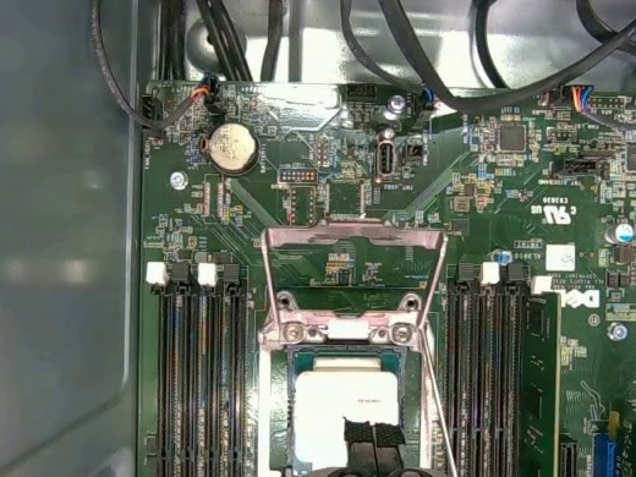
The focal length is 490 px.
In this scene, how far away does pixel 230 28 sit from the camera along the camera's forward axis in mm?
230

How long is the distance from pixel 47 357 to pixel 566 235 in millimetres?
208

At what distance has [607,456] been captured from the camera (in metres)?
0.197

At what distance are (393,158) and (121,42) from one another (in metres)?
0.120

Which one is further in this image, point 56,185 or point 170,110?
point 170,110

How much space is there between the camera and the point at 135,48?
0.214 meters

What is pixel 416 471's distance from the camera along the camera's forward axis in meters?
0.112

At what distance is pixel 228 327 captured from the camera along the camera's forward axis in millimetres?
212

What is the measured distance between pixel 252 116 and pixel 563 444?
0.196 m

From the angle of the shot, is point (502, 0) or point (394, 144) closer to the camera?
point (394, 144)

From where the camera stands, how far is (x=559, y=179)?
0.697 feet

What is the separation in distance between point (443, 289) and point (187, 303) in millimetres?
111

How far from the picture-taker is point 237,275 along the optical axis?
0.653ft

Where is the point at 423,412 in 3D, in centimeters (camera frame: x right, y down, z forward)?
(4.7, 7.7, 20.8)

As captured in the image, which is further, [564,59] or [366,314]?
[564,59]

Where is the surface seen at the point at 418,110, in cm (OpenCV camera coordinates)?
(4.5, -5.7, 21.6)

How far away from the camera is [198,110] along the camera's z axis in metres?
0.219
